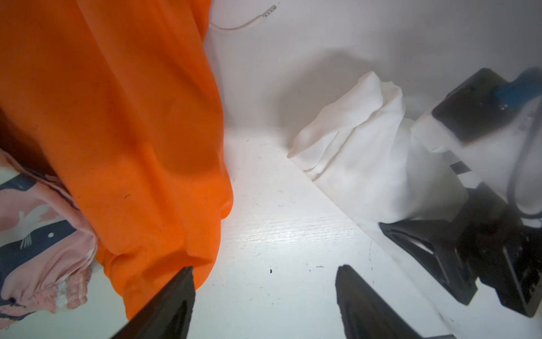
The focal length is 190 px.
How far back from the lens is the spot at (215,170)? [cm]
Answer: That's 17.0 centimeters.
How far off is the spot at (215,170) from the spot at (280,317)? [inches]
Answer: approx 8.1 inches
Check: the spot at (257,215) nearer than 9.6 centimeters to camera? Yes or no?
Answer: no
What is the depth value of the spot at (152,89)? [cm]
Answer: Roughly 15.8 centimeters from the viewpoint.
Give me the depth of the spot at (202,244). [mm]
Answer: 190 millimeters.
